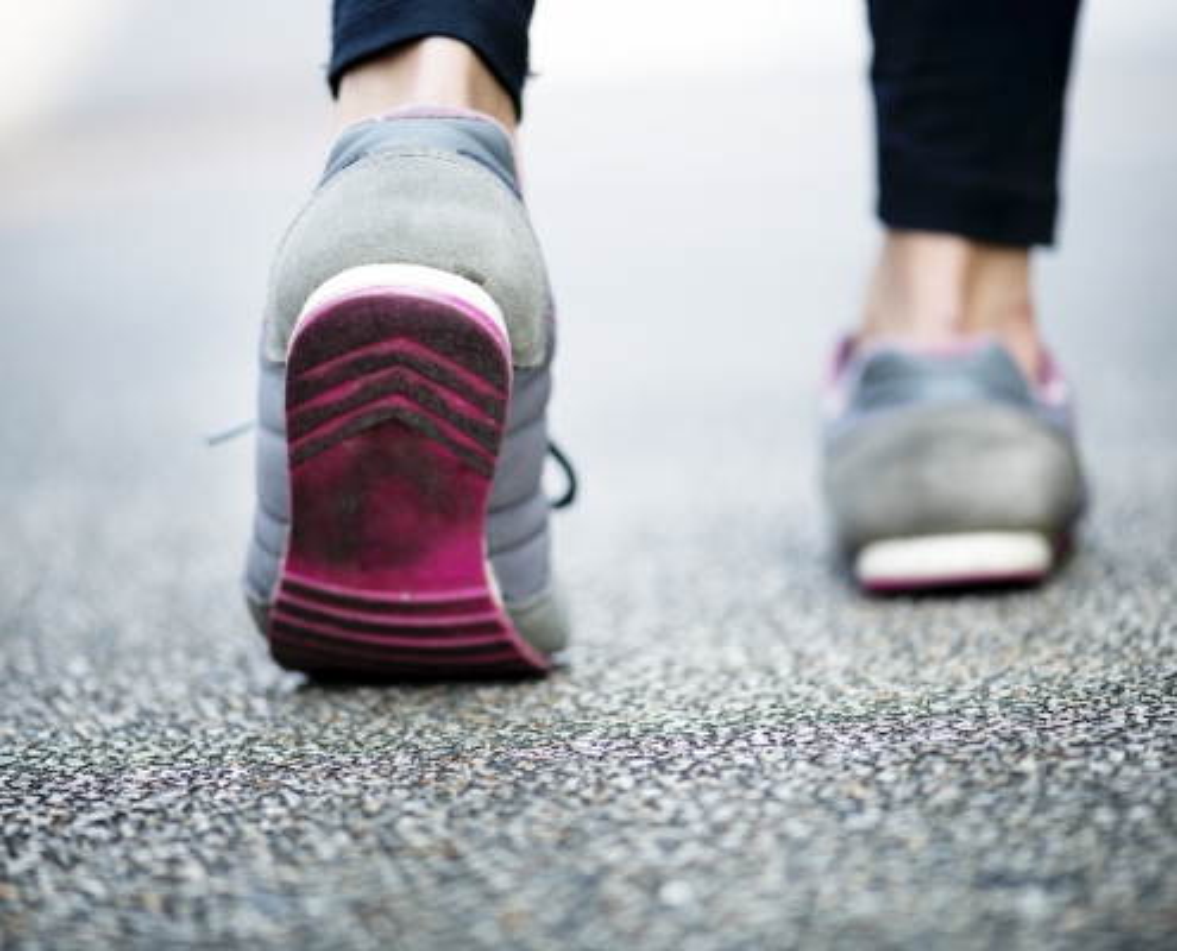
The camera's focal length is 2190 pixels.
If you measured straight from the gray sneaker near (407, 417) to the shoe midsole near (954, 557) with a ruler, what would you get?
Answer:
0.252 metres
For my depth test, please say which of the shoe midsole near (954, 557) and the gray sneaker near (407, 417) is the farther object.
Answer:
the shoe midsole
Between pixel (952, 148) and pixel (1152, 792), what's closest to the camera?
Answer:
pixel (1152, 792)
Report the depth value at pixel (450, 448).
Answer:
0.660 metres
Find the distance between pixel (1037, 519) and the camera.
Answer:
0.817 metres
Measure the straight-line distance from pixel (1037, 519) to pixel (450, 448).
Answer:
0.263 metres
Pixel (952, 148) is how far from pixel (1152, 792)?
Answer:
0.376 metres
